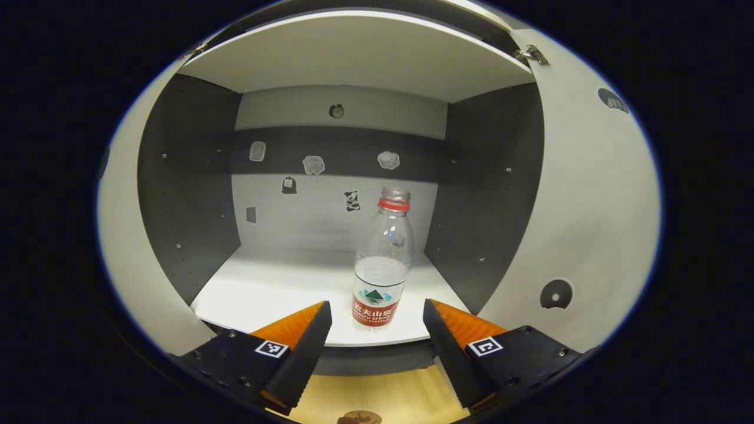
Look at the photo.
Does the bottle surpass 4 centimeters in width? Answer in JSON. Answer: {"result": true}
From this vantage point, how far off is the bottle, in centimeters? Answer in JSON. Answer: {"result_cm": 17.6}
